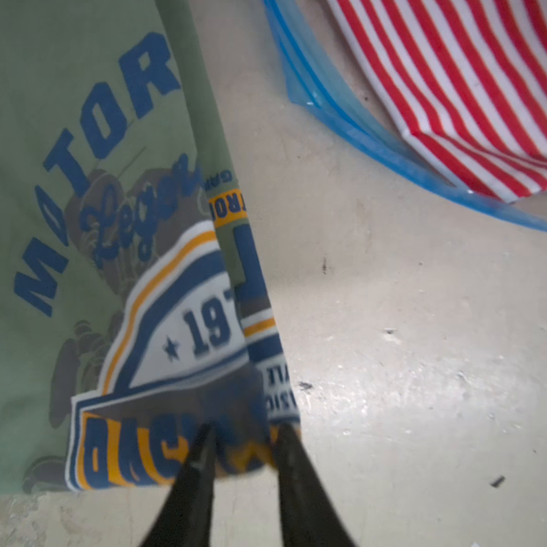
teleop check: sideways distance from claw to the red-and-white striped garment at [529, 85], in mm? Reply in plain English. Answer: To be in line with the red-and-white striped garment at [529, 85], the fingertips should slide 132 mm right.
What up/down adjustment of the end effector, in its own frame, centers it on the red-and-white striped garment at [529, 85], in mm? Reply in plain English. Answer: In the tool frame, the vertical correction needed to align with the red-and-white striped garment at [529, 85] is 90 mm up.
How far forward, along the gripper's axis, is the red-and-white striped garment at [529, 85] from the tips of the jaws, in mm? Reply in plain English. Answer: The approach-axis offset between the TCP and the red-and-white striped garment at [529, 85] is 103 mm.
